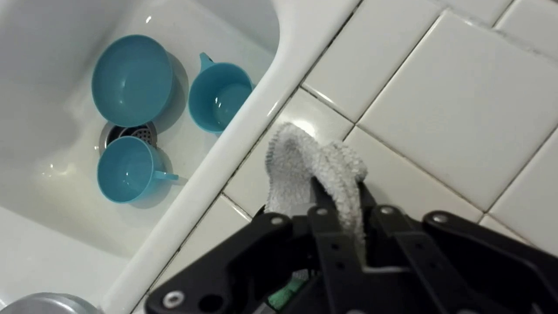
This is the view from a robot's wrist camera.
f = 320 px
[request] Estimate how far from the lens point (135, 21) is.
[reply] 55 centimetres
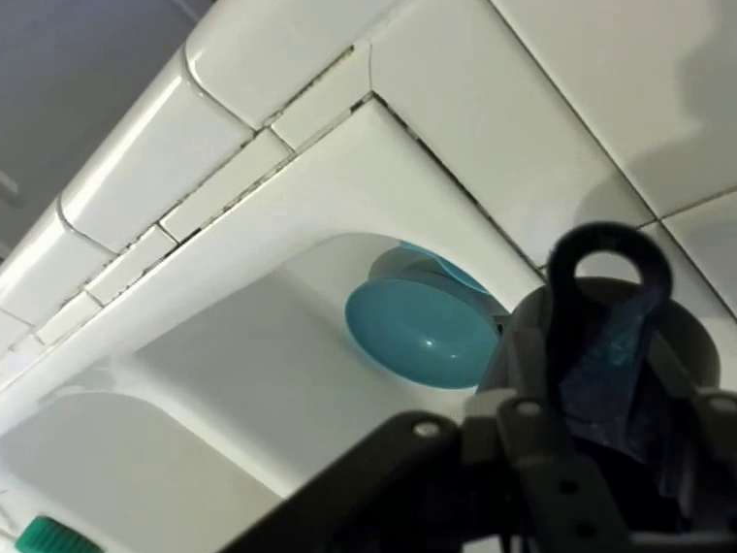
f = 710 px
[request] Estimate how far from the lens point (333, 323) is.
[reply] 72 centimetres
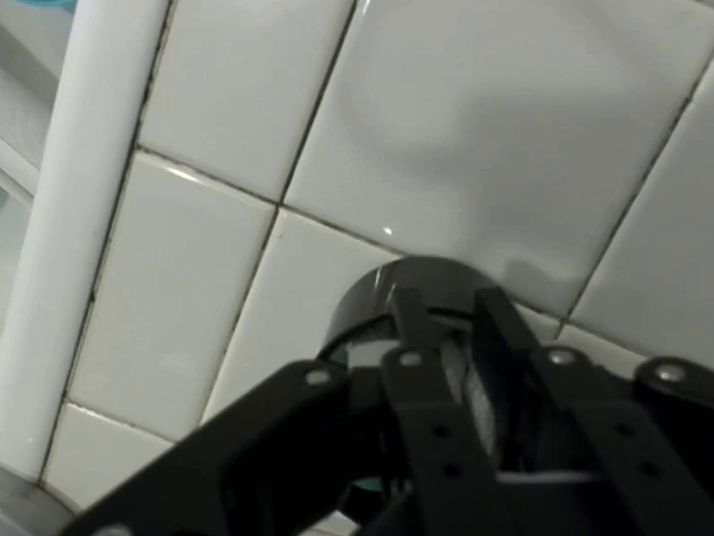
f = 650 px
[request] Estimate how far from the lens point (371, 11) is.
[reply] 21 centimetres
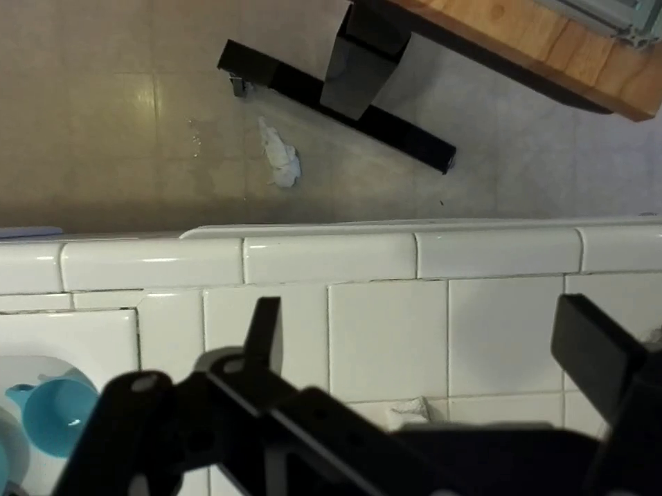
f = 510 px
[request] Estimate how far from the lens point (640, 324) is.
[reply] 48 centimetres
